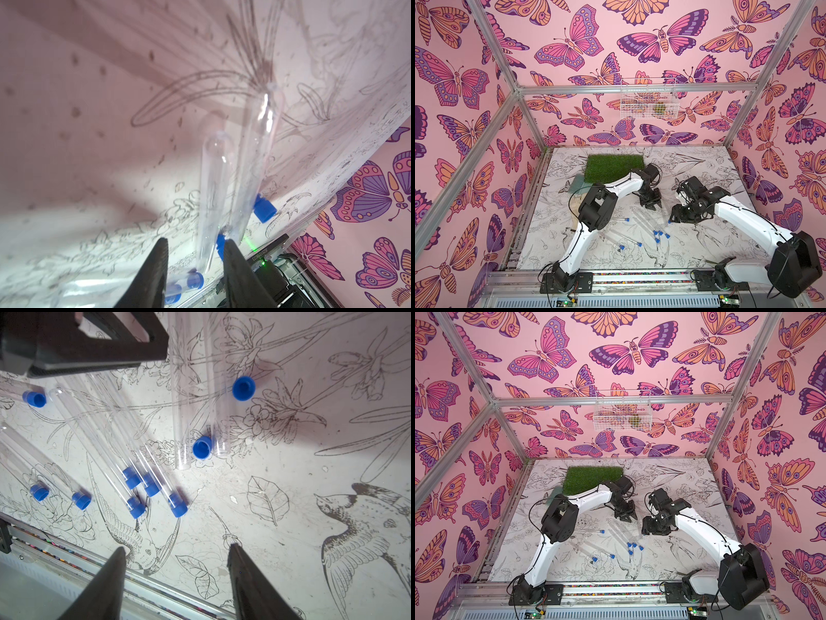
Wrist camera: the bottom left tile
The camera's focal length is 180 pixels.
Which way is the test tubes at (96, 451), left or right of the gripper jaws?

Left

Could you estimate how far the test tubes at (96, 451) is from the camera? Answer in centimeters.

21.4 cm

